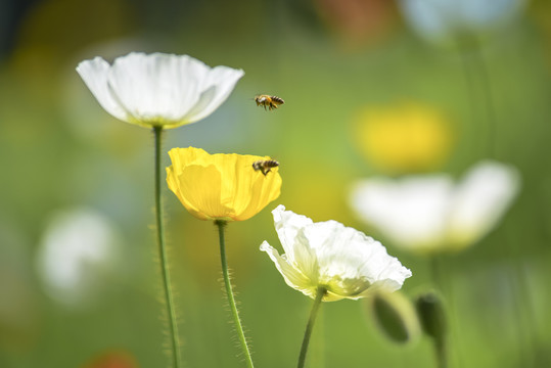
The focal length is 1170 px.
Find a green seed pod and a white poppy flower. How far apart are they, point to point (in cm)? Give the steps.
Green seed pod: at (395, 316), depth ~ 51.7 cm
White poppy flower: at (158, 87), depth ~ 52.5 cm
Gap across the image ~ 14.7 cm
Depth gap = 52.5 - 51.7 = 0.8 cm
Total distance = sqrt(gap across the image**2 + depth gap**2) = sqrt(14.7**2 + 0.8**2) = 14.7 cm
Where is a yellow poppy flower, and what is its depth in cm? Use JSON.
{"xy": [221, 184], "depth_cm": 47.7}
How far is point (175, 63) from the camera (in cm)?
52.6
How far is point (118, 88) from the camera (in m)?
0.515
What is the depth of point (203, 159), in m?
0.479
